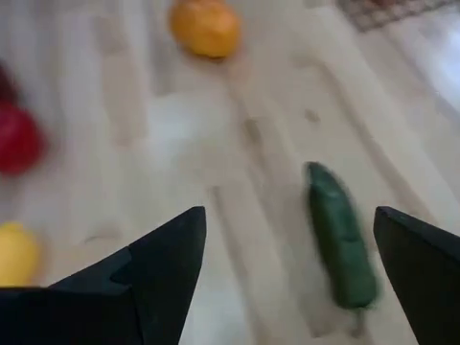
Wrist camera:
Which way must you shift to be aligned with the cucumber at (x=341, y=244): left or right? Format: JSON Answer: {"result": "right"}
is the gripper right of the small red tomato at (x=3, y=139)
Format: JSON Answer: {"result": true}
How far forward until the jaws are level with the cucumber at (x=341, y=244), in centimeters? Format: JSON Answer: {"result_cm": 11.1}
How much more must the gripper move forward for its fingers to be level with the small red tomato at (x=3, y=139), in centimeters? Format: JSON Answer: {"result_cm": 17.3}
